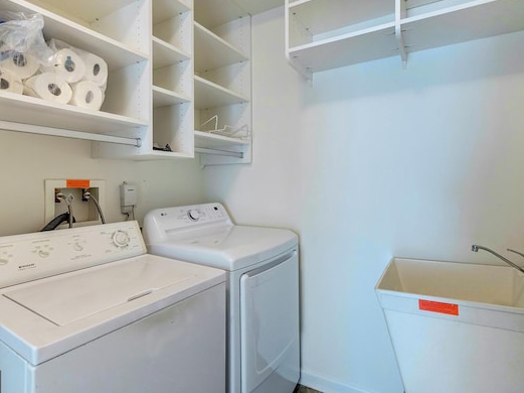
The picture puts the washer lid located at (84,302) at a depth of 0.96m.
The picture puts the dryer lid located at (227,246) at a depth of 1.39m.
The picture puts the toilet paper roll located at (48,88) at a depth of 1.10m.
